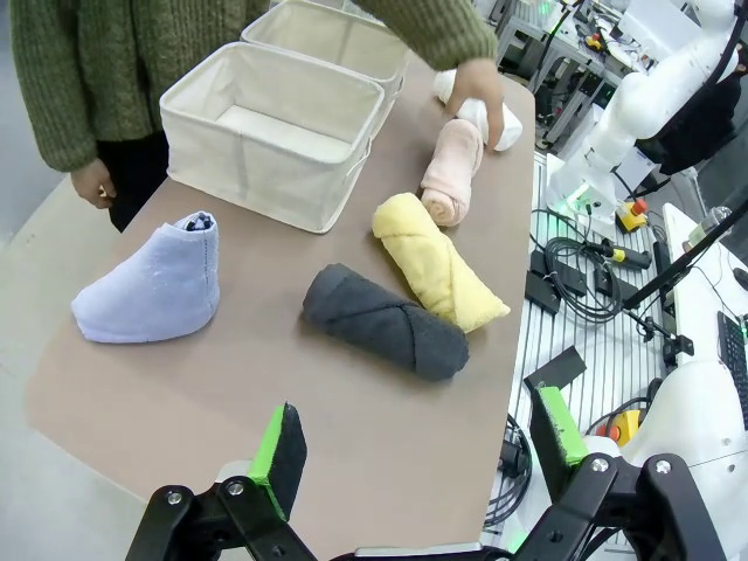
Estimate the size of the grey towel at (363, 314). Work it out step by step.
Actual size: about 20.7 cm
Edge pixels: (310, 286), (463, 366)
Size in pixels = sqrt((463 - 310)^2 + (366 - 286)^2) = 173 px
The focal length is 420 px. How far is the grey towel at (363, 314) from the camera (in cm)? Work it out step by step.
Depth = focal length * actual size / size in pixels = 420 * 20.7 / 173 = 50.3 cm
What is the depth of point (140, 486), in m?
0.387
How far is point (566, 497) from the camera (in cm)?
8.1
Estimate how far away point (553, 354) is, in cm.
79.7
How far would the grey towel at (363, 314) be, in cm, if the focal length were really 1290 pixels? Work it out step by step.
Depth = focal length * actual size / size in pixels = 1290 * 20.7 / 173 = 154.4 cm
